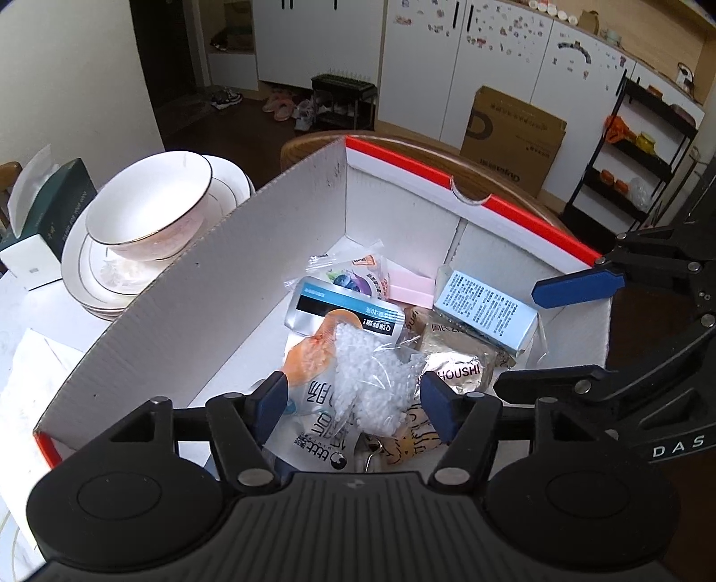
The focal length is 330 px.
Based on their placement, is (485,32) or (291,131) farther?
(291,131)

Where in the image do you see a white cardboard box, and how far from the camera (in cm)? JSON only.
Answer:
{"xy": [202, 314], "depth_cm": 19.0}

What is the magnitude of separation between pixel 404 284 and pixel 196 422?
0.750 feet

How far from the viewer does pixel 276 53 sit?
1.757m

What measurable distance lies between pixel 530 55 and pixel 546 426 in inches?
65.29

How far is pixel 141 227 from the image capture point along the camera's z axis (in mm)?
242

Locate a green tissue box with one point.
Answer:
(49, 211)

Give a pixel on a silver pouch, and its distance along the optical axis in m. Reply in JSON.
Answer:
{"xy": [330, 305], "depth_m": 0.199}

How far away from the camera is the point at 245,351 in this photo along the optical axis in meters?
0.245

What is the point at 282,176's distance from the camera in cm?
19.8

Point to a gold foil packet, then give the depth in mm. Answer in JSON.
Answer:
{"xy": [457, 358], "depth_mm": 205}

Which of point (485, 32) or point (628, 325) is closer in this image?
point (485, 32)

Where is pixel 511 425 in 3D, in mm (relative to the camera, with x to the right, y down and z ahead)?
(48, 39, 91)

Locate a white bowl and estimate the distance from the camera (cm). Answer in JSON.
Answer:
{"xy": [148, 211], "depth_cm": 24.8}

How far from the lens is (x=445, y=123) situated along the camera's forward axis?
5.171 feet

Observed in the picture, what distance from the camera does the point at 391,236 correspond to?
0.916ft

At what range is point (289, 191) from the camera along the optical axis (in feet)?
0.694

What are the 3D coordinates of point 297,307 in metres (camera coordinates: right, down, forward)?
(-0.033, 0.005, 0.193)

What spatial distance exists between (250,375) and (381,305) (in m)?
0.109

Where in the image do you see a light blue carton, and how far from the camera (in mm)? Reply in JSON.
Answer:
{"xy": [483, 309], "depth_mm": 219}

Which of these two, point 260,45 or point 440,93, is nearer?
point 440,93

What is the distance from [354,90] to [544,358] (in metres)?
1.822

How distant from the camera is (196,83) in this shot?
2.266m
